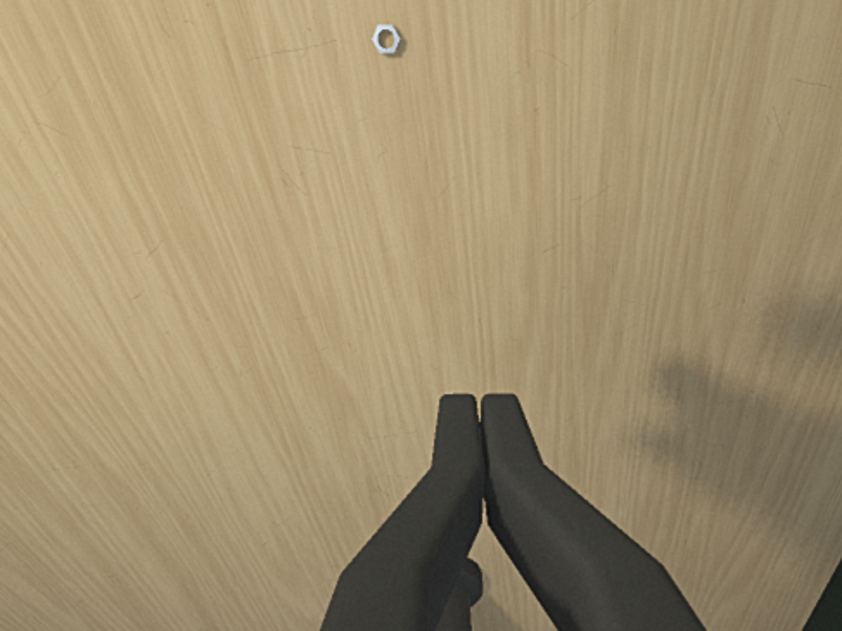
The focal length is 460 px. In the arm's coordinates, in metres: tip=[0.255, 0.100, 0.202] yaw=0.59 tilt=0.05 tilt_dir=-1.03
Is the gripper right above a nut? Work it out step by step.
Nut: at (377, 42)
Going straight down, the gripper lands at: (451, 187)
Error right in the picture: about -0.040 m
Error up in the picture: about 0.079 m
Picture right, in the arm's axes = (cos(yaw), sin(yaw)) = (cos(0.59), sin(0.59)) = (0.831, 0.556)
Picture up, in the arm's axes = (-sin(yaw), cos(yaw)) = (-0.556, 0.831)
Move = error right * picture right + error up * picture up = -0.040 * (0.831, 0.556) + 0.079 * (-0.556, 0.831) = (-0.077, 0.043) m
Goal = tip + move = (0.255, 0.100) + (-0.077, 0.043) = (0.178, 0.143) m
Distance to move = sqrt((-0.077)^2 + 0.043^2) = 0.088 m
Lined up (within 0.02 m)? 0.088 >= 0.02, so no
